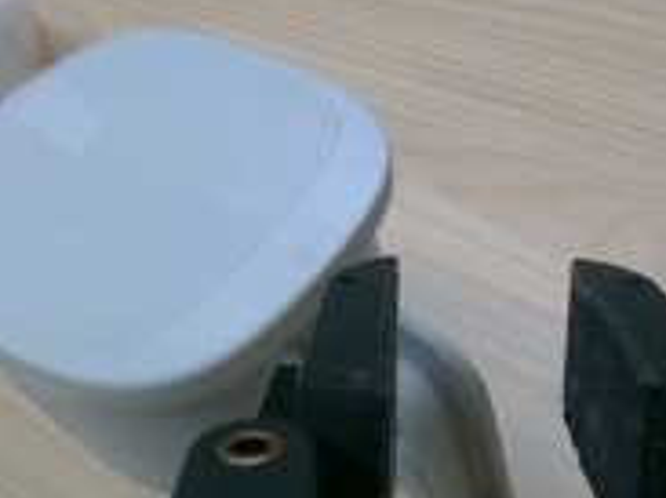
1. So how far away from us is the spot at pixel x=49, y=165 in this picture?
The camera is 157 mm from the spot at pixel x=49, y=165.
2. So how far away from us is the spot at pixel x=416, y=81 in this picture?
The camera is 326 mm from the spot at pixel x=416, y=81.
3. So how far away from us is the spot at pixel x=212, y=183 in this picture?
The camera is 147 mm from the spot at pixel x=212, y=183.
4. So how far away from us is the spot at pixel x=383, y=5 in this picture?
The camera is 365 mm from the spot at pixel x=383, y=5.
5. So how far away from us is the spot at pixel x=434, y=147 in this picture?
The camera is 299 mm from the spot at pixel x=434, y=147.
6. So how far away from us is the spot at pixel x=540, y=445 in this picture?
The camera is 215 mm from the spot at pixel x=540, y=445.
